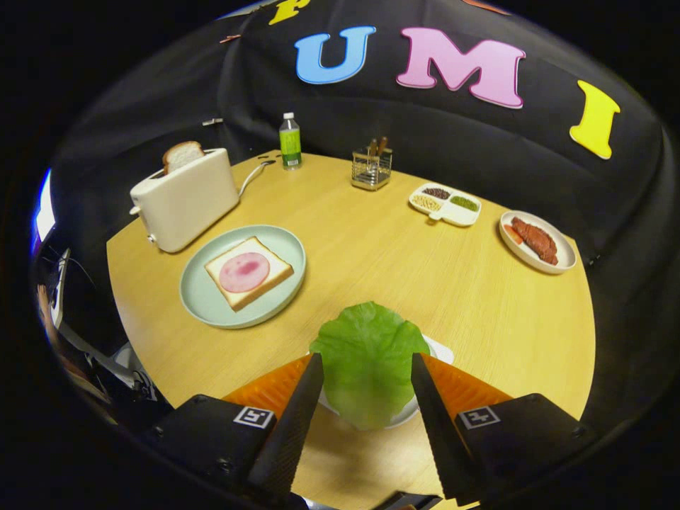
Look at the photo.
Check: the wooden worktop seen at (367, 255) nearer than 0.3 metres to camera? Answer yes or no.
no
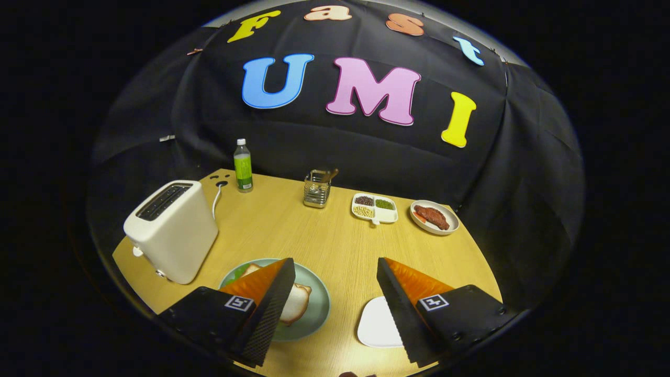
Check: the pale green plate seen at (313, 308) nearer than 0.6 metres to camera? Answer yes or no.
yes
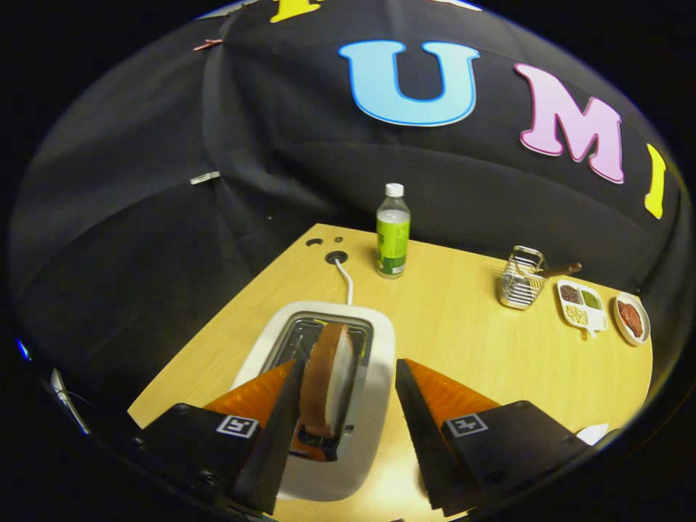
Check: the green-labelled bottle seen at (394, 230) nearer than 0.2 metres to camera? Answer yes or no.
no
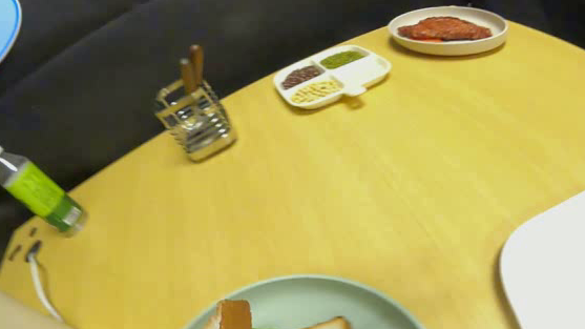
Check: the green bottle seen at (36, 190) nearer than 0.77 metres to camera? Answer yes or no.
yes
